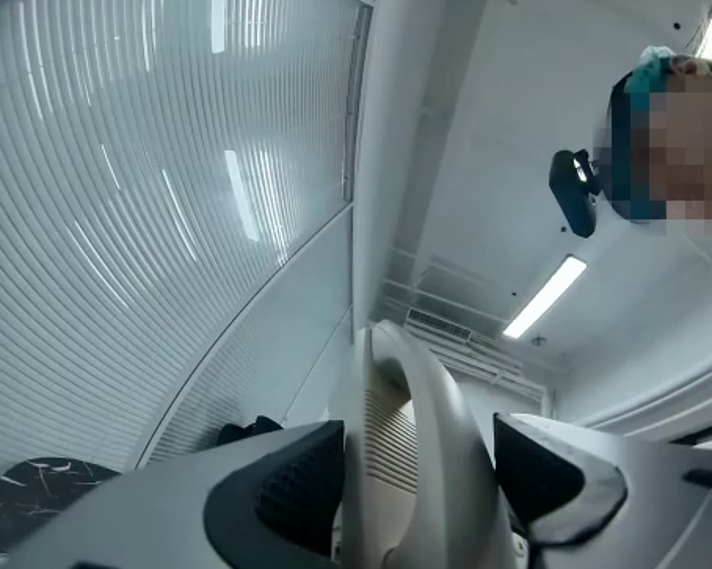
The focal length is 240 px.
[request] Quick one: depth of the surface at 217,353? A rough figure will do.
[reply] 0.91 m
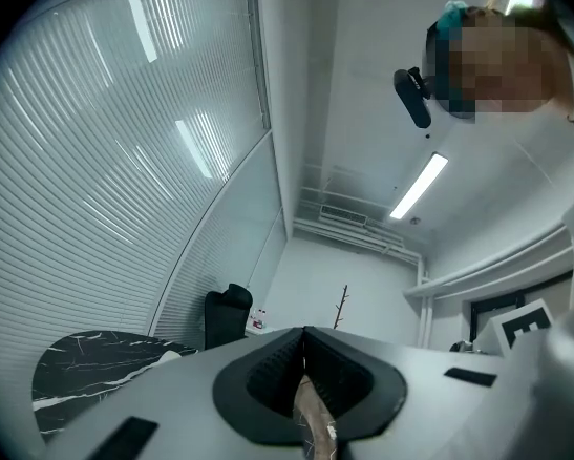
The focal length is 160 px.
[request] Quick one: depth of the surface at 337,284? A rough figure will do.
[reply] 2.81 m
